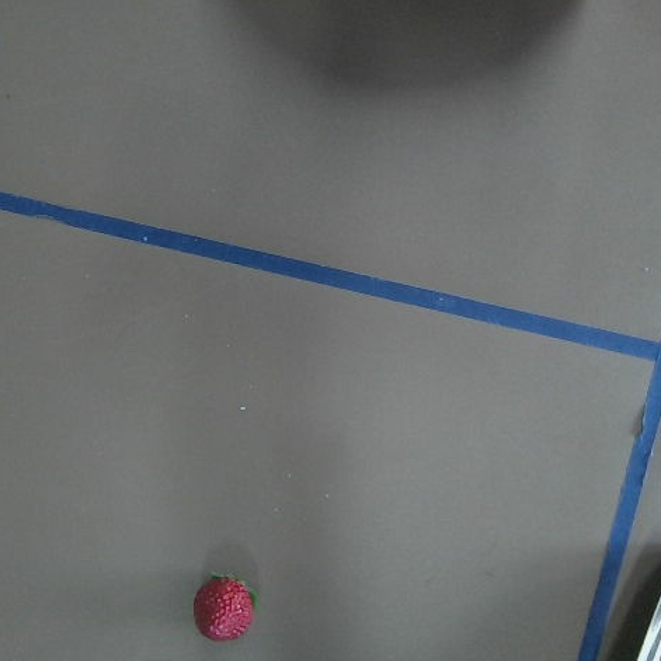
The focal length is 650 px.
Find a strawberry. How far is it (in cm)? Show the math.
Location: (225, 601)
Edges: (193, 603), (253, 612)
Apparent size = √((253 − 193)² + (612 − 603)²) = 61 px
True size ≈ 3.2 cm
Distance from the camera = focal length × true size / apparent size = 650 × 3.2 / 61 = 34.1 cm
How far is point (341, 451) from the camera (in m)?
0.352
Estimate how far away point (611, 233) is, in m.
0.339
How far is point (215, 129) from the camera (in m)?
0.349
